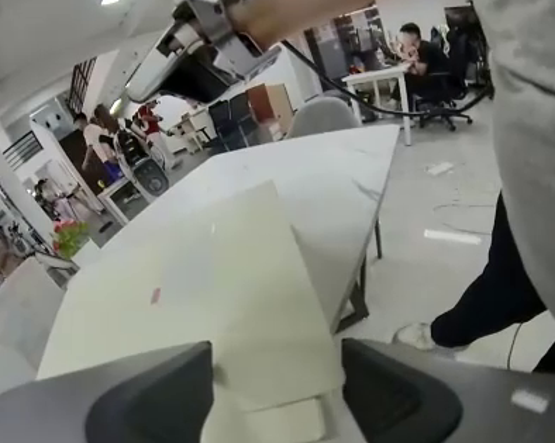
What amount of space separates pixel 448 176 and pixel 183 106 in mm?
5137

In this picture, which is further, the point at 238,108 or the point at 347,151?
the point at 238,108

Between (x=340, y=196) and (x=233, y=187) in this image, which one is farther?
(x=233, y=187)

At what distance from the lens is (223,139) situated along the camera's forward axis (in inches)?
133.42

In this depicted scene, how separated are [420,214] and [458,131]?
1.633m

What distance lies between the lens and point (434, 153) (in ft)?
5.496

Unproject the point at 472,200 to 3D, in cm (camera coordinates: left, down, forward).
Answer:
(-129.9, -16.9, 111.9)

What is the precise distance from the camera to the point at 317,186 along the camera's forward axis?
0.337 meters

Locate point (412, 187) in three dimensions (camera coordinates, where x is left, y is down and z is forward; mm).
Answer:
(-1009, -270, 1439)

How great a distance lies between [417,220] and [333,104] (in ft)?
2.911

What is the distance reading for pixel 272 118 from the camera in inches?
146.40

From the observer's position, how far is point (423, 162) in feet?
5.370

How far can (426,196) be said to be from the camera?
131.2 cm

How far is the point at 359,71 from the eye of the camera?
195.8cm

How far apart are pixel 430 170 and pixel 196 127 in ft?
13.757

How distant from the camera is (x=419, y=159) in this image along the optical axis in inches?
66.50

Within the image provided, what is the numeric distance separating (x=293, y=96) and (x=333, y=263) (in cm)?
488.8

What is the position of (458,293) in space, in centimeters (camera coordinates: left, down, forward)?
(-84.1, 31.7, 76.6)

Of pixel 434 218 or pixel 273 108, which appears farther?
pixel 273 108

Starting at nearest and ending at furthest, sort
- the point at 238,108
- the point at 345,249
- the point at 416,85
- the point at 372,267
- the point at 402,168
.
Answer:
1. the point at 345,249
2. the point at 372,267
3. the point at 402,168
4. the point at 416,85
5. the point at 238,108

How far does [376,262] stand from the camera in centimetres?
107.8

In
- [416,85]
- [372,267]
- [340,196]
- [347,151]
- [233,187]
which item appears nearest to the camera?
[340,196]

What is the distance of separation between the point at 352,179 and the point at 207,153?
162.65 inches
